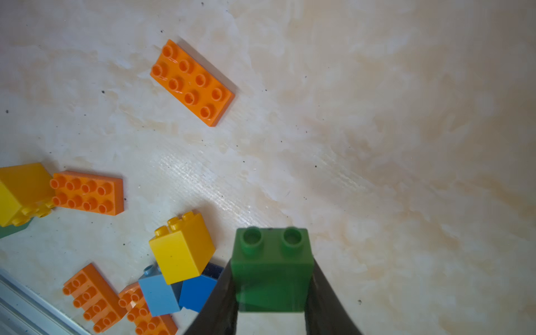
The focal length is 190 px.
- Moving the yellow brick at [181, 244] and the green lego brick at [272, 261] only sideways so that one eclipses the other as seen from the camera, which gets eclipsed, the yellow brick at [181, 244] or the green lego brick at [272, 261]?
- the yellow brick
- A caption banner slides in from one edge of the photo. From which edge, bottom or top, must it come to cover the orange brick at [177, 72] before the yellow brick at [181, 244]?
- top
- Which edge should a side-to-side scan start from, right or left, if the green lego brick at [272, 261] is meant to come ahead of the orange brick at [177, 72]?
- right
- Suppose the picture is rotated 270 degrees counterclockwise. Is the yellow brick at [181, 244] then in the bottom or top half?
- top
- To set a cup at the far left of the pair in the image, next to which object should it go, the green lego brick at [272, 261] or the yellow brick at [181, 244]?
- the yellow brick
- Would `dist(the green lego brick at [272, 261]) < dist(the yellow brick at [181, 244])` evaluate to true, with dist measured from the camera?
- yes
